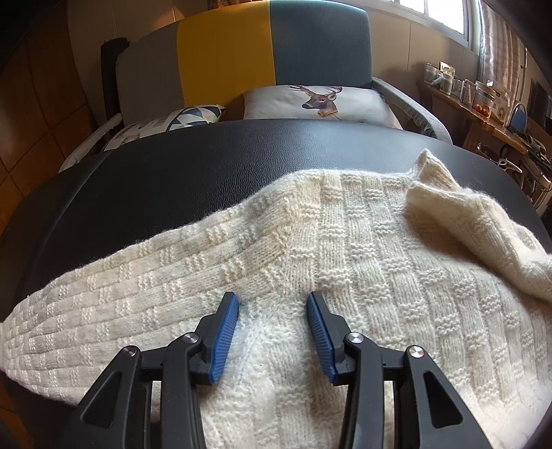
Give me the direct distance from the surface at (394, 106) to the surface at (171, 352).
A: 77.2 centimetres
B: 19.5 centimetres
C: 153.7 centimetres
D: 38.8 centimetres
A: 77.2 centimetres
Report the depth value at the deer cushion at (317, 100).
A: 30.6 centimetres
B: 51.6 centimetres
B: 51.6 centimetres
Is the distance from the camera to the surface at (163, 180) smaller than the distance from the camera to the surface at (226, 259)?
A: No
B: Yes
A: No
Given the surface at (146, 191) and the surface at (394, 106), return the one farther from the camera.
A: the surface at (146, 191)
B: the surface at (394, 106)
B: the surface at (394, 106)
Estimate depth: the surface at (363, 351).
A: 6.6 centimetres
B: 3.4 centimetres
A: 6.6 centimetres
